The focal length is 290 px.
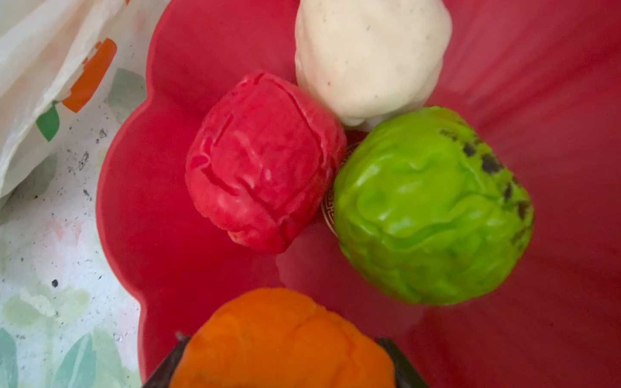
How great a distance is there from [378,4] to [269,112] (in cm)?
5.4

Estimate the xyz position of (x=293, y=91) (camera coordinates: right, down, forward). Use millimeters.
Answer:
(-7, -37, 112)

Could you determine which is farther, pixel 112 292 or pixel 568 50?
pixel 112 292

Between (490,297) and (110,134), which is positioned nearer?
(490,297)

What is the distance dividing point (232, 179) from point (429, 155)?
67 mm

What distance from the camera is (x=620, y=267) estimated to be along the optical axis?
0.13 meters

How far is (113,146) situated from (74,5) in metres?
0.05

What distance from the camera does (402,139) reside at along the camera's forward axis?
0.10 metres

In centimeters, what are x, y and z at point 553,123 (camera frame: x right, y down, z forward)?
(11.3, -3.1, 14.6)

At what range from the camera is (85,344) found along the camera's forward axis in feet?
0.55

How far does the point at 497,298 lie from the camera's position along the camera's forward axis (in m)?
0.15

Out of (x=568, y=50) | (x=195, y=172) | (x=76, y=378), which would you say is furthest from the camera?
(x=76, y=378)

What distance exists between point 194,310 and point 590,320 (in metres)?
0.17

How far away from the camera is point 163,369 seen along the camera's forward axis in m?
0.07

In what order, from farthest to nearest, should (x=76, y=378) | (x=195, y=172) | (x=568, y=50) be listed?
(x=76, y=378), (x=568, y=50), (x=195, y=172)

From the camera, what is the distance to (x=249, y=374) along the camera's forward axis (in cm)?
6.8

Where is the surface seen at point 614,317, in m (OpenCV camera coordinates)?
(0.117, 0.045, 0.124)

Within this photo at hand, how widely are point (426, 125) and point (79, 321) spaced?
21.9cm

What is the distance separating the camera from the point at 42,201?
18.2 cm

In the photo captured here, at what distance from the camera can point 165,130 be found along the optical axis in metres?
0.14

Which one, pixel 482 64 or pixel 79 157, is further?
pixel 79 157

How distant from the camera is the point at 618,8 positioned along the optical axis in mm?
126

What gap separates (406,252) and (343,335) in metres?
0.04
